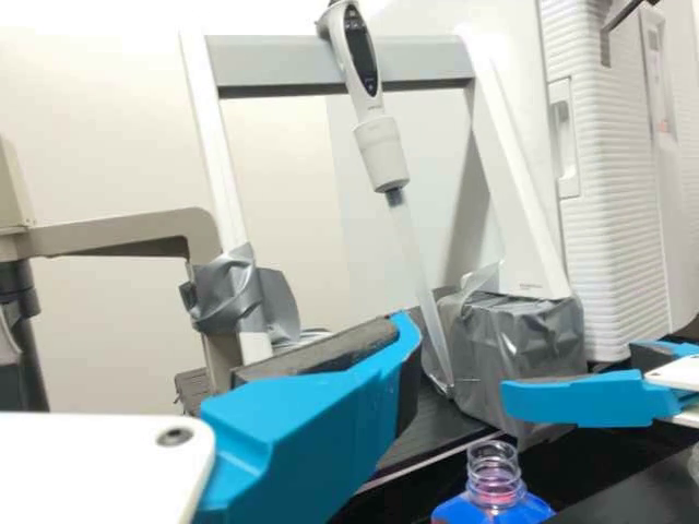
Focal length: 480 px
What's the camera's distance to the grey-and-white pipette at <367, 98>?
=> 41.8 centimeters
What's the camera's distance to the surface at <340, 171>?
=> 77.6 centimeters
What's the camera's distance to the surface at <642, 26>?
=> 54.1 centimeters
What's the camera's distance to the surface at <600, 273>?
=> 47.7 centimeters
What's the camera's distance to the surface at <75, 193>?
=> 68.3 centimeters
What's the camera's distance to the surface at <179, 330>?
=> 88.0 centimeters
Depth to the surface at <549, 103>, please.
=> 48.4 centimeters
Please report the distance between the lens and the surface at <639, 243>.
=> 51.3 centimeters
